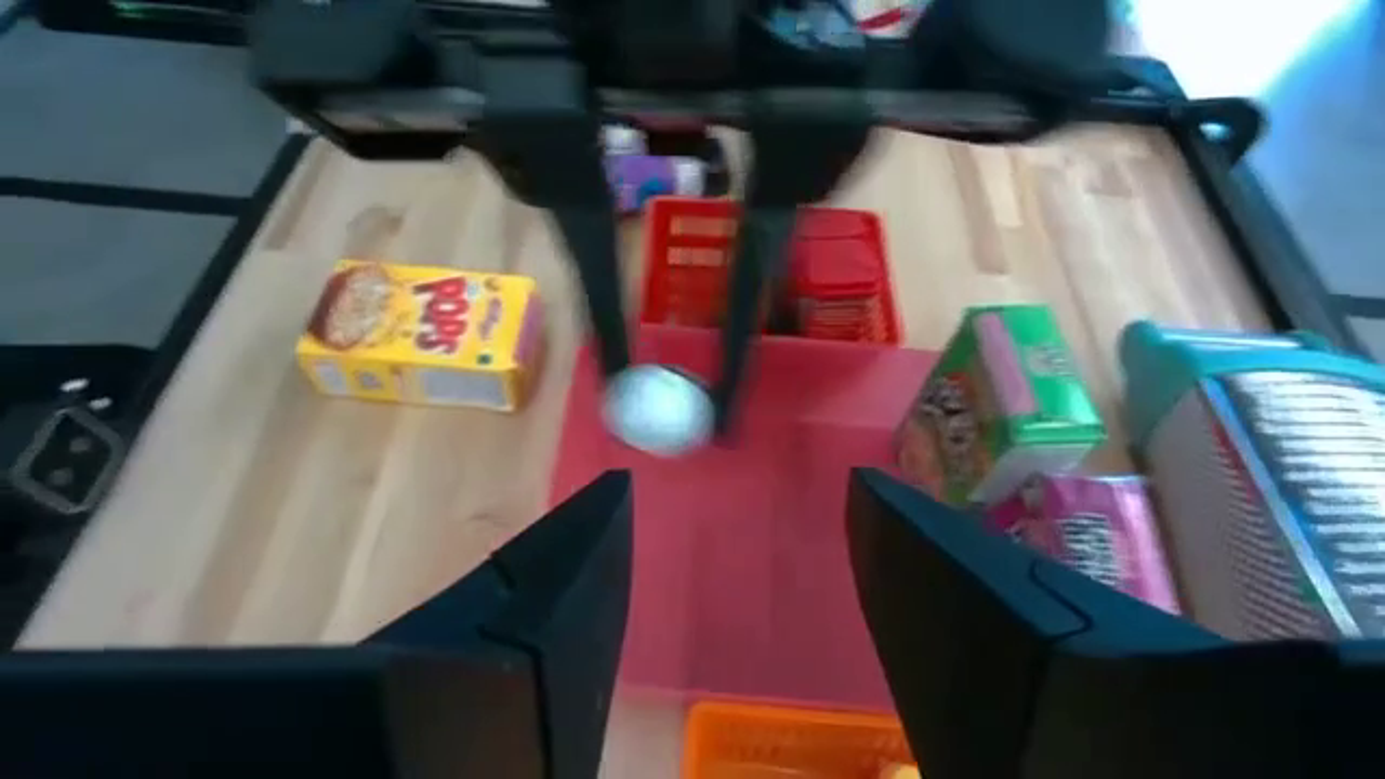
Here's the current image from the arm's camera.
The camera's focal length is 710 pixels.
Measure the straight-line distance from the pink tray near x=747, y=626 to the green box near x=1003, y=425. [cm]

16 centimeters.

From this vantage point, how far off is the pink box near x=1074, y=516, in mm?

263 millimeters.

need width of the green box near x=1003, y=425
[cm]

8 centimeters.

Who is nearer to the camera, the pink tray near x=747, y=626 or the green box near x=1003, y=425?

The green box.

